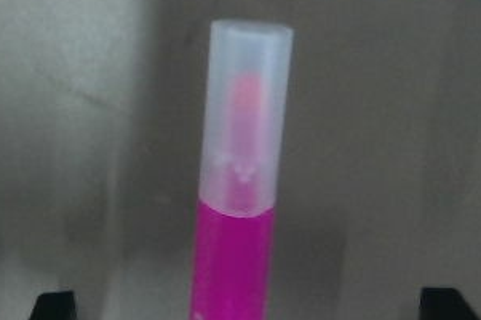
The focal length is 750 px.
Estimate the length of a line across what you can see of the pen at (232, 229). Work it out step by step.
Real size ≈ 1.6 cm
Edge pixels: (197, 227), (270, 233)
Apparent size = √((270 − 197)² + (233 − 227)²) = 73 px
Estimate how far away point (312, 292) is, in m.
0.169
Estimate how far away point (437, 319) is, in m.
0.129
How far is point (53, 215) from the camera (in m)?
0.163
